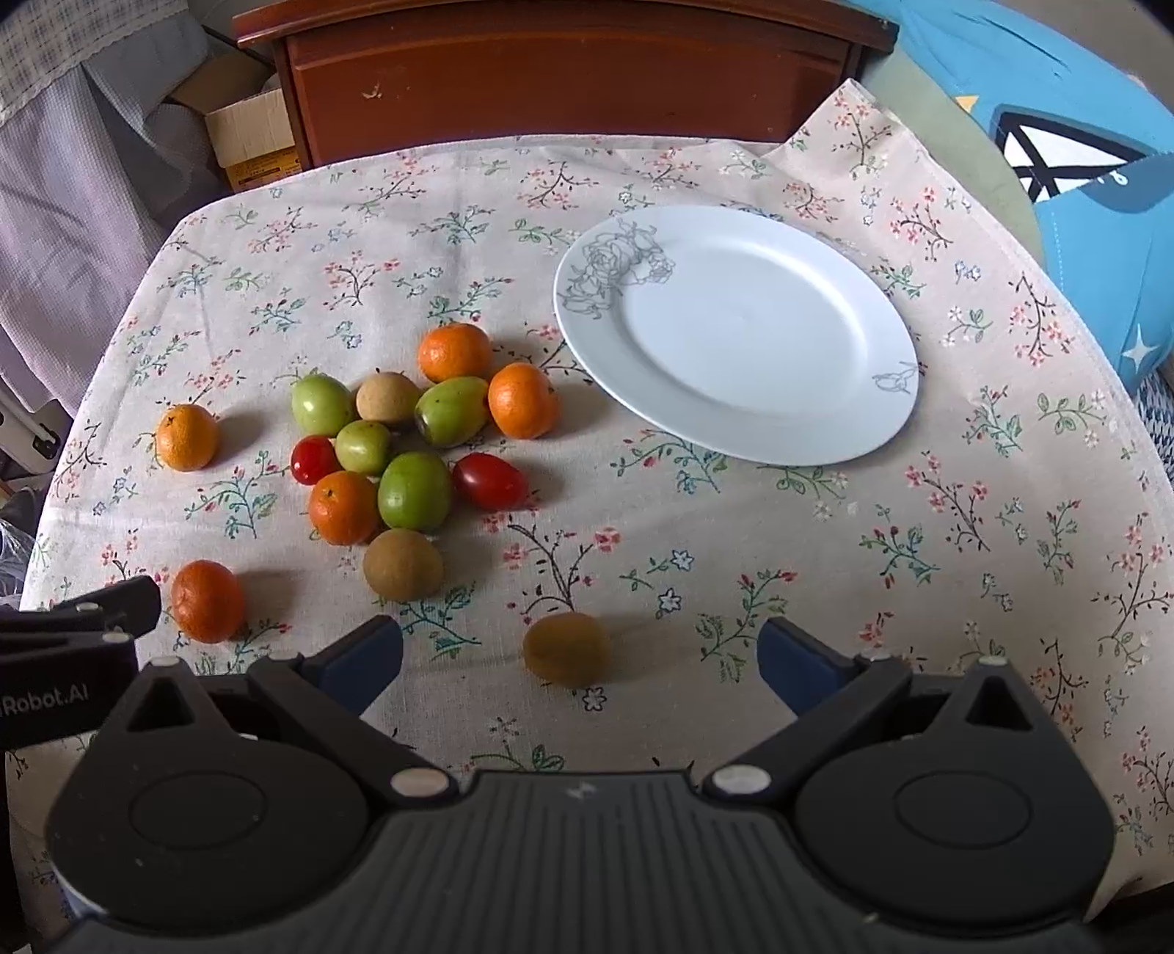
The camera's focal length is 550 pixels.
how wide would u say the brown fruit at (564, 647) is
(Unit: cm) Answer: 2.9
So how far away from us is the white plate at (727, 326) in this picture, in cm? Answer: 27.7
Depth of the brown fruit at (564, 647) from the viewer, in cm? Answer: 17.4
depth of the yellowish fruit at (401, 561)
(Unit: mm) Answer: 186
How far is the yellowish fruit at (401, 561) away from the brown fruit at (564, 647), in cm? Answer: 6.5
